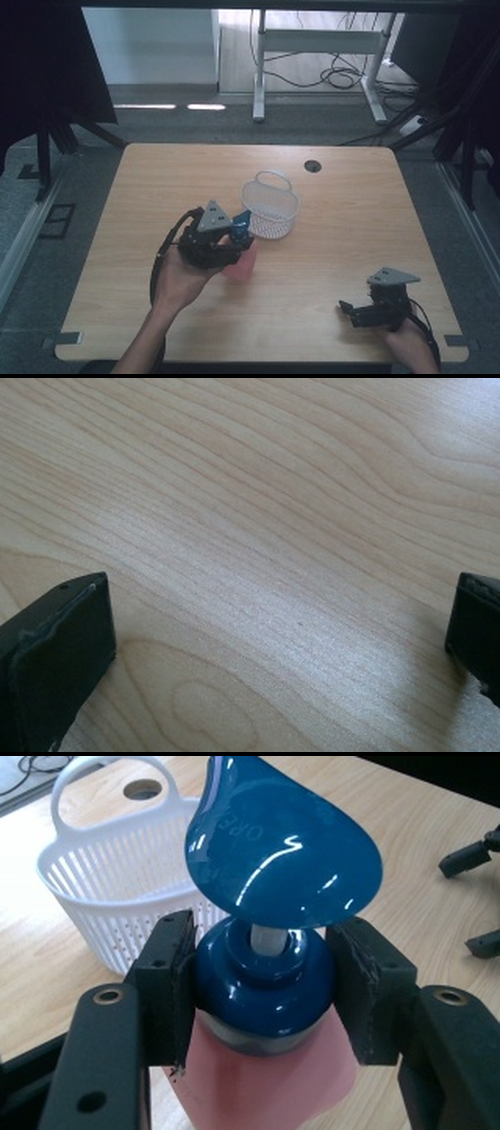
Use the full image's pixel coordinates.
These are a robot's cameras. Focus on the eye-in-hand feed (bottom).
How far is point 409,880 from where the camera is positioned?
359 mm

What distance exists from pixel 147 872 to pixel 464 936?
286 millimetres

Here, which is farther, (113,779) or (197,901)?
(113,779)

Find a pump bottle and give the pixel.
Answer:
[263, 1073]

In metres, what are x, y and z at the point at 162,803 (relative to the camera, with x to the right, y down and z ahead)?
(-0.066, -0.104, 0.262)

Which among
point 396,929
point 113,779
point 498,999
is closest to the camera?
point 498,999

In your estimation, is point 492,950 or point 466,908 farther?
point 466,908

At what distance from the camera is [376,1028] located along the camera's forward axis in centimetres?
8.0

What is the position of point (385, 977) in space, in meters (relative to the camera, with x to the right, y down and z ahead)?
(0.028, 0.007, 0.075)

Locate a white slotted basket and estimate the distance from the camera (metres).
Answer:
(108,888), 0.291 metres

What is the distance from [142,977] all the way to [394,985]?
0.177 ft

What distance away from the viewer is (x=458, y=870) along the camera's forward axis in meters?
0.349

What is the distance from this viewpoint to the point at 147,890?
31.4 cm

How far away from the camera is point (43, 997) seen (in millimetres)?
273

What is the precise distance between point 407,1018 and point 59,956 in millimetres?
295

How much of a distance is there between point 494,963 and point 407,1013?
0.282 m

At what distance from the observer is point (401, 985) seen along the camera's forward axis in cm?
7.6

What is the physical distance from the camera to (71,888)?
0.264 meters

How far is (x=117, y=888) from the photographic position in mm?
297
